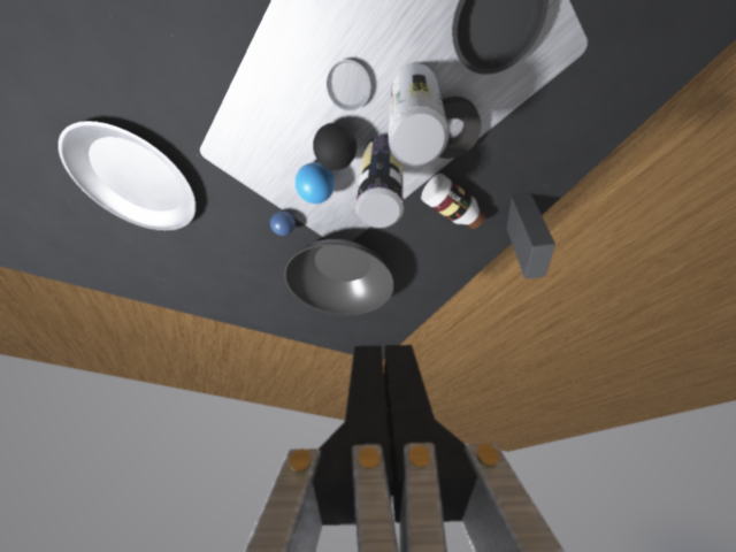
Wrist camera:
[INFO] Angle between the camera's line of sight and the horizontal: 41 degrees
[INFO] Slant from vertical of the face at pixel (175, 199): 88 degrees
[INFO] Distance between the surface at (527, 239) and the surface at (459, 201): 10 cm
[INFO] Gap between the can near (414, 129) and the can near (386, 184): 3 cm
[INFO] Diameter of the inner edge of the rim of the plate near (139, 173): 18 cm
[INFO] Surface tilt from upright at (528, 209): 0 degrees
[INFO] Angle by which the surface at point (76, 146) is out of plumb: 59 degrees
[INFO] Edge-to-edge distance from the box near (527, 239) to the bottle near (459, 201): 4 cm
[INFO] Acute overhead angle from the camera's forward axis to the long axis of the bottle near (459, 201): 59 degrees
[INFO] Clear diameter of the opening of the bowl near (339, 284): 20 cm
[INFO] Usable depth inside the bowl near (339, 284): 5 cm
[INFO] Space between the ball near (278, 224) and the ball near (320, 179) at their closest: 6 cm
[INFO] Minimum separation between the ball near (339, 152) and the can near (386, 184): 1 cm
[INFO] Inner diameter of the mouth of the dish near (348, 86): 5 cm
